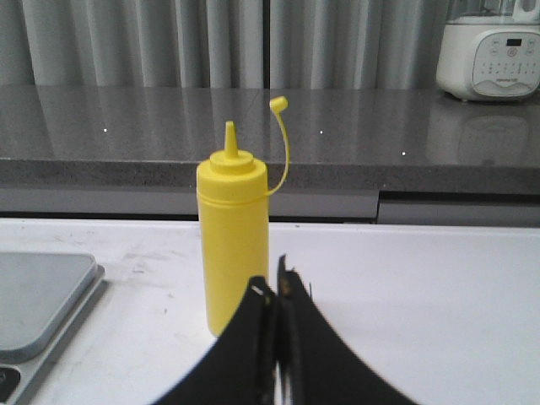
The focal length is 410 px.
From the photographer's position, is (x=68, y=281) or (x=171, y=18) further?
(x=171, y=18)

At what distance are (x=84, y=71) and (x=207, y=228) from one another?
1.025 metres

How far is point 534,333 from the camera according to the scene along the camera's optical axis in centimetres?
40.3

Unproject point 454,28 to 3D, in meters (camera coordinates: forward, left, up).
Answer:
(0.877, -0.391, 0.344)

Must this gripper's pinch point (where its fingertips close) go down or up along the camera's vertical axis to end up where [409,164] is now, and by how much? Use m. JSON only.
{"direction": "up", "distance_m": 0.070}

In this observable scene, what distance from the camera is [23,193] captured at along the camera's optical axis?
63.3 cm

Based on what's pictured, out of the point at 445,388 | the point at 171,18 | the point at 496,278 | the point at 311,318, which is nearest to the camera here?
the point at 311,318

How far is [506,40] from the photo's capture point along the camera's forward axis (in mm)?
816

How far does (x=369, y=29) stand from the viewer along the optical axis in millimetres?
1069

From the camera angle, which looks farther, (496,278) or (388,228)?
(388,228)

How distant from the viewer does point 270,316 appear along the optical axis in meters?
0.090

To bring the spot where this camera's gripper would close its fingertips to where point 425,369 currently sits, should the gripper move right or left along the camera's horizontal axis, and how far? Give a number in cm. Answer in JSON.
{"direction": "right", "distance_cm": 13.5}

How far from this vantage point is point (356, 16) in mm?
1072

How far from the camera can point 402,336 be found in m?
0.403

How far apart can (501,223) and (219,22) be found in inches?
32.82

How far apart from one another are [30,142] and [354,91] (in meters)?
0.763

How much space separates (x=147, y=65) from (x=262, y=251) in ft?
3.004

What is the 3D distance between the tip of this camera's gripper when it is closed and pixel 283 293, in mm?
19

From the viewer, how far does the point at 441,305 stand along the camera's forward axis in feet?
1.460

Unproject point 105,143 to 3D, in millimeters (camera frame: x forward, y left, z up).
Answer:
(673, 261, 79)

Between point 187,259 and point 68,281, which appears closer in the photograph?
point 68,281

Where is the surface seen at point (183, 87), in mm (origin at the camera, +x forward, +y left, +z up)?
(1150, 232, 291)

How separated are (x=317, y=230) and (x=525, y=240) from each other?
27.9cm

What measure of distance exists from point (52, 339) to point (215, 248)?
0.554ft

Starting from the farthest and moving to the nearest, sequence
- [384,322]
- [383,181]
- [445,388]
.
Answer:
[383,181]
[384,322]
[445,388]

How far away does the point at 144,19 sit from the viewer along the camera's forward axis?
109.0 cm

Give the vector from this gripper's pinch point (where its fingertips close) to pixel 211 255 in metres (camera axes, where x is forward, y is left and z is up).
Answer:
(0.245, 0.052, -0.023)
